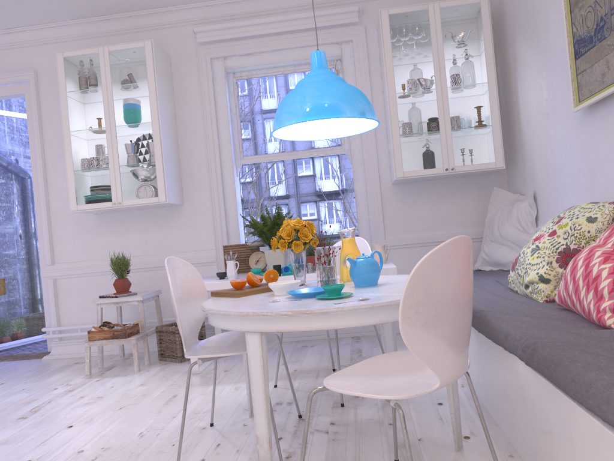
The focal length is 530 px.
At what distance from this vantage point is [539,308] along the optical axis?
7.30 feet

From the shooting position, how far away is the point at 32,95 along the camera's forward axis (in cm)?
473

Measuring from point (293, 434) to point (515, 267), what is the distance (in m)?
1.36

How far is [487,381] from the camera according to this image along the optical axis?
2393 mm

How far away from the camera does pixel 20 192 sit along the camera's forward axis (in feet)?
18.3

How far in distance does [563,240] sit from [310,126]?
1433mm

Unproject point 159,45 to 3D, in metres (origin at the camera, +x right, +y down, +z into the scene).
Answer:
(-1.22, -1.52, 4.38)

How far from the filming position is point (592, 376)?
129cm

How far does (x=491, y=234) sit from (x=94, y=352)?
348 centimetres

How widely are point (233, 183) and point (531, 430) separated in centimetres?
334

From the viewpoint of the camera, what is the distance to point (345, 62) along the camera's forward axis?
452 cm

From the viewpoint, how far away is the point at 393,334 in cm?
277

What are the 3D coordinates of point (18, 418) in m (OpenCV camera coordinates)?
(-1.63, 1.06, 3.02)

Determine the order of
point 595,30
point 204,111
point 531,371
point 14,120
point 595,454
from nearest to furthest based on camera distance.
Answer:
point 595,454, point 531,371, point 595,30, point 204,111, point 14,120

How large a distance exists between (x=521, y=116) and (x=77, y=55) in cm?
349

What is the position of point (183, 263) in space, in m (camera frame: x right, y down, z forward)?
(-0.57, 0.15, 2.44)

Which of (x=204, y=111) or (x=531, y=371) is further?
(x=204, y=111)

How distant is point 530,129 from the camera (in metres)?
3.71

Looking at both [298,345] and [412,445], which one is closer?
[412,445]

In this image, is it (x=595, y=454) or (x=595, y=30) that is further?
(x=595, y=30)

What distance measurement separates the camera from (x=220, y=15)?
4.57 m

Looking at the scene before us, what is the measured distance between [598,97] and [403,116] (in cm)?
167

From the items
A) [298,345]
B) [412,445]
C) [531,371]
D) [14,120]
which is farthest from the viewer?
[14,120]
